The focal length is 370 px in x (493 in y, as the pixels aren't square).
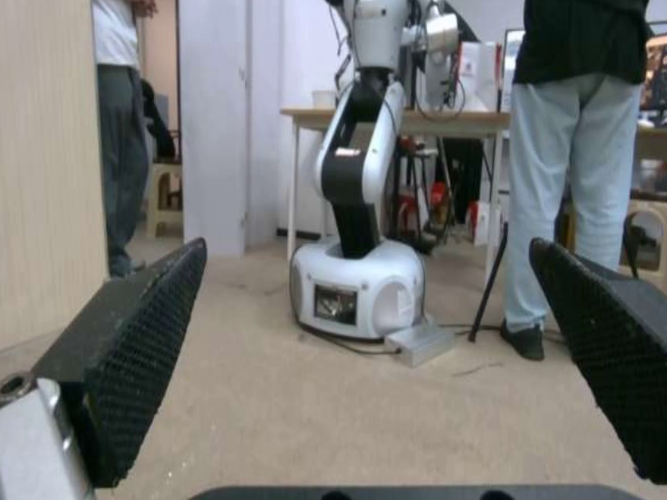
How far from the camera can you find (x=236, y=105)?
2.077 meters

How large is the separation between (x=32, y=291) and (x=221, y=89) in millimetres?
1238

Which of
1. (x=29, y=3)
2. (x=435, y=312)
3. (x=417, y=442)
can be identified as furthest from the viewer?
(x=435, y=312)

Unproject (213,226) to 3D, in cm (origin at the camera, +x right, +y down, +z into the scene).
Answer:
(-69.4, -10.2, 216.7)

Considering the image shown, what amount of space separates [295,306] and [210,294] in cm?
46.7

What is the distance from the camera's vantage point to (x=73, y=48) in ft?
4.050

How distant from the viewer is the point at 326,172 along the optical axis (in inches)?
49.80

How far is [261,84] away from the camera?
230.5 centimetres

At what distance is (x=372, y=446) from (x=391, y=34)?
1.095 meters

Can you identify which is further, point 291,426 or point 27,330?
point 27,330

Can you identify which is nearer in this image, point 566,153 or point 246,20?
point 566,153

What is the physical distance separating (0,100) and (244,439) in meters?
1.028

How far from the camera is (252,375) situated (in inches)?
41.60

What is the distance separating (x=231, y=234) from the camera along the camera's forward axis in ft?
7.080

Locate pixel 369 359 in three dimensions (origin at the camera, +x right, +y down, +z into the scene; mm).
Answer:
(114, 260, 1182)

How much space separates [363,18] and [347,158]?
0.434 m

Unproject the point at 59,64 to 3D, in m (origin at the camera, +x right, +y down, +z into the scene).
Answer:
(-0.888, -0.451, 1.203)

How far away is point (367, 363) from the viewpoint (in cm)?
115.2

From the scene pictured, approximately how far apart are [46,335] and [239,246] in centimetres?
106.4

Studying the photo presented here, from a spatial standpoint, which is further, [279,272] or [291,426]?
[279,272]

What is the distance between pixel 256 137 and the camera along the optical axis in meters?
2.306

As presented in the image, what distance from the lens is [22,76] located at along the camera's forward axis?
3.663 feet

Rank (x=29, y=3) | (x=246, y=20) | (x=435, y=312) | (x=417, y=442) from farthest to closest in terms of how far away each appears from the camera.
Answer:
1. (x=246, y=20)
2. (x=435, y=312)
3. (x=29, y=3)
4. (x=417, y=442)
